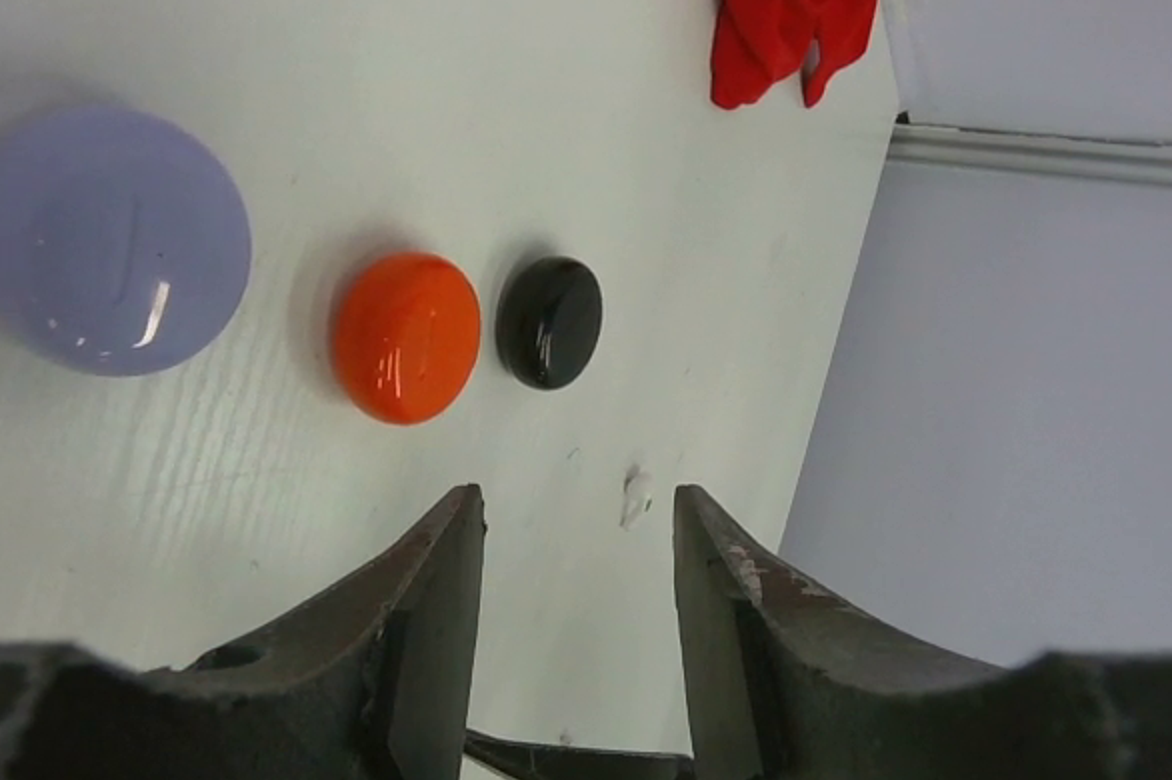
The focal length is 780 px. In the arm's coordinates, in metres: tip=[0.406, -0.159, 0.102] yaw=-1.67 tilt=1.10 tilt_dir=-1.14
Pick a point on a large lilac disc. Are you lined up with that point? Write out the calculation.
Large lilac disc: at (107, 239)
Going straight down, the gripper lands at: (254, 403)
Offset right in the image ≈ -0.035 m
Offset up in the image ≈ 0.050 m
Image right, in the arm's axes = (cos(yaw), sin(yaw)) = (cos(-1.67), sin(-1.67)) = (-0.099, -0.995)
Image up, in the arm's axes = (-sin(yaw), cos(yaw)) = (0.995, -0.099)
Move = offset right · image right + offset up · image up = -0.035 · (-0.099, -0.995) + 0.050 · (0.995, -0.099) = (0.053, 0.030) m
New position = tip + move = (0.406, -0.159) + (0.053, 0.030) = (0.459, -0.129) m
Distance to move = √(0.053² + 0.030²) = 0.061 m
Lined up (within 0.02 m)? 0.061 ≥ 0.02, so no
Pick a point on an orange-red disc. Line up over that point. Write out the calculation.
Orange-red disc: at (407, 335)
Going straight down, the gripper lands at: (254, 403)
Offset right in the image ≈ 0.034 m
Offset up in the image ≈ 0.011 m
Image right, in the arm's axes = (cos(yaw), sin(yaw)) = (cos(-1.67), sin(-1.67)) = (-0.099, -0.995)
Image up, in the arm's axes = (-sin(yaw), cos(yaw)) = (0.995, -0.099)
Move = offset right · image right + offset up · image up = 0.034 · (-0.099, -0.995) + 0.011 · (0.995, -0.099) = (0.008, -0.035) m
New position = tip + move = (0.406, -0.159) + (0.008, -0.035) = (0.414, -0.194) m
Distance to move = √(0.008² + (-0.035)²) = 0.036 m
Lined up before moving (within 0.02 m)? 0.036 ≥ 0.02, so no
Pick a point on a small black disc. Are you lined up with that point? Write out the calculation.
Small black disc: at (551, 321)
Going straight down, the gripper lands at: (254, 403)
Offset right in the image ≈ 0.106 m
Offset up in the image ≈ -0.006 m (measured in the arm's xy plane; from this camera angle, the point appears above the landing spot)
Image right, in the arm's axes = (cos(yaw), sin(yaw)) = (cos(-1.67), sin(-1.67)) = (-0.099, -0.995)
Image up, in the arm's axes = (-sin(yaw), cos(yaw)) = (0.995, -0.099)
Move = offset right · image right + offset up · image up = 0.106 · (-0.099, -0.995) + (-0.006) · (0.995, -0.099) = (-0.016, -0.105) m
New position = tip + move = (0.406, -0.159) + (-0.016, -0.105) = (0.390, -0.264) m
Distance to move = √((-0.016)² + (-0.105)²) = 0.106 m
Lined up (within 0.02 m)? 0.106 ≥ 0.02, so no
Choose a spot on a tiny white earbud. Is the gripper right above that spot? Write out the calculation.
Tiny white earbud: at (635, 497)
Going straight down, the gripper lands at: (254, 403)
Offset right in the image ≈ 0.210 m
Offset up in the image ≈ -0.135 m
Image right, in the arm's axes = (cos(yaw), sin(yaw)) = (cos(-1.67), sin(-1.67)) = (-0.099, -0.995)
Image up, in the arm's axes = (-sin(yaw), cos(yaw)) = (0.995, -0.099)
Move = offset right · image right + offset up · image up = 0.210 · (-0.099, -0.995) + (-0.135) · (0.995, -0.099) = (-0.155, -0.196) m
New position = tip + move = (0.406, -0.159) + (-0.155, -0.196) = (0.251, -0.355) m
Distance to move = √((-0.155)² + (-0.196)²) = 0.250 m
Lined up (within 0.02 m)? 0.250 ≥ 0.02, so no
